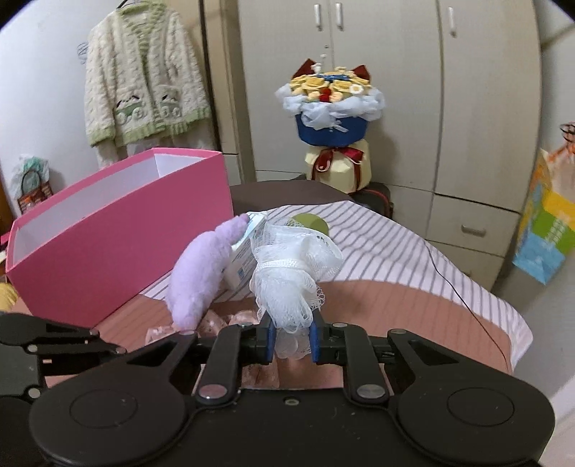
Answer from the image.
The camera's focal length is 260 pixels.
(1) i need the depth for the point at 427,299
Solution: 9.5 in.
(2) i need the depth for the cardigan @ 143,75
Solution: 30.9 in.
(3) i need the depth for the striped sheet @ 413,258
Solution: 12.5 in.
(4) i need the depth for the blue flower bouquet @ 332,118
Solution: 22.7 in.
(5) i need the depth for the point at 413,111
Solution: 27.1 in.
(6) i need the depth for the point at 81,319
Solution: 8.3 in.
